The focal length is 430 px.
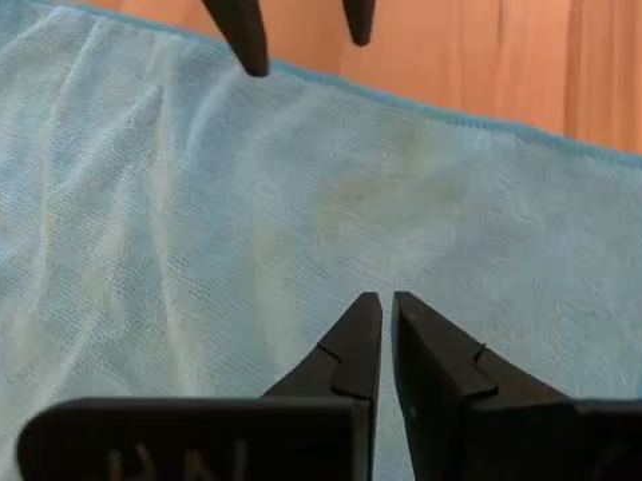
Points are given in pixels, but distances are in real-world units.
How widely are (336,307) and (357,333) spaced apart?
7.9 cm

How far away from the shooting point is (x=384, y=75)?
18.8 cm

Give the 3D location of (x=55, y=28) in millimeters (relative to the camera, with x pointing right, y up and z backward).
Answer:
(-162, 130, -272)

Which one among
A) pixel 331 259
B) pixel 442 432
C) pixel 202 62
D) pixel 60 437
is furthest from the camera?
pixel 202 62

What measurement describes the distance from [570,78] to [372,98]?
3.08 inches

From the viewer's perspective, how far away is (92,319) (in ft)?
0.626

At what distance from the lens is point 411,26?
19.3cm

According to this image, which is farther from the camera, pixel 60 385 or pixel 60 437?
pixel 60 385

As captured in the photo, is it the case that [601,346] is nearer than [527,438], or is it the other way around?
[527,438]

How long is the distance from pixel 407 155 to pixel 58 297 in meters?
0.167

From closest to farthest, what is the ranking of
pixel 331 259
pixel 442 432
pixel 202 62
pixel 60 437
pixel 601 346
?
pixel 60 437, pixel 442 432, pixel 601 346, pixel 331 259, pixel 202 62

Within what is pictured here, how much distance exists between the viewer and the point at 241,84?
21.1 centimetres

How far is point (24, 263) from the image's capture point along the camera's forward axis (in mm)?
214

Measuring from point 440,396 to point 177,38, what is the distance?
236 millimetres

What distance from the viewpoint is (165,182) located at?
8.06 inches

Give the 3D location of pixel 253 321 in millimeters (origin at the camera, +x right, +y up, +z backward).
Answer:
(-26, -31, -168)

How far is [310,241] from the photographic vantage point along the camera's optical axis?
0.565ft

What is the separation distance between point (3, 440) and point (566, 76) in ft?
0.892

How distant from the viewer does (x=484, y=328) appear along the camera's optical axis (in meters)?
0.143

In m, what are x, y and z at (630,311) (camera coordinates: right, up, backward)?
(0.098, -0.023, -0.132)

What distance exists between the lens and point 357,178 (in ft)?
0.576

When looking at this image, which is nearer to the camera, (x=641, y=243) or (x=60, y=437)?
(x=60, y=437)

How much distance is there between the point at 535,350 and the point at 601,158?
73 millimetres
